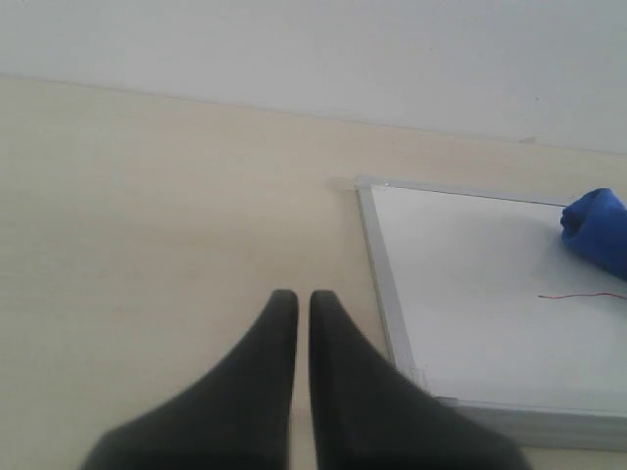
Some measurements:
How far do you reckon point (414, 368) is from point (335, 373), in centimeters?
Approx. 26.4 cm
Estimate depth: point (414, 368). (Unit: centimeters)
Approx. 32.2 cm
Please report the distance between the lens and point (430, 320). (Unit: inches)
Approx. 14.3 in
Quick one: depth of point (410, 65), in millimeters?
Approx. 634 mm
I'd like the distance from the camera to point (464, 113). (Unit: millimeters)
Approx. 675 mm
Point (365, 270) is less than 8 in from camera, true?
Nope
